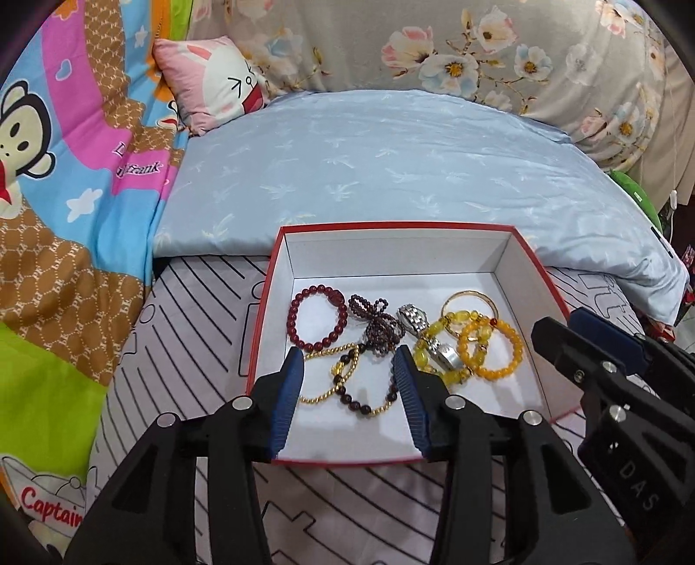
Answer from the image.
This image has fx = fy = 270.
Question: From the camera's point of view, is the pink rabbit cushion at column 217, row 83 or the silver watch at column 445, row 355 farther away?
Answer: pink rabbit cushion

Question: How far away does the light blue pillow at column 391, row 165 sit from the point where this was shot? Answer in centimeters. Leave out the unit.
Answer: 37.0

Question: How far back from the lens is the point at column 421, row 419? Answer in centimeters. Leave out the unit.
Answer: 7.4

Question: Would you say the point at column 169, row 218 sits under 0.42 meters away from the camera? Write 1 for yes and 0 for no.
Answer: 1

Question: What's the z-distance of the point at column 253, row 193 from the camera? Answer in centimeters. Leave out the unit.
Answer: 31.3

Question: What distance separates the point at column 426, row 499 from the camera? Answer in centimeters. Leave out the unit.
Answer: 13.0

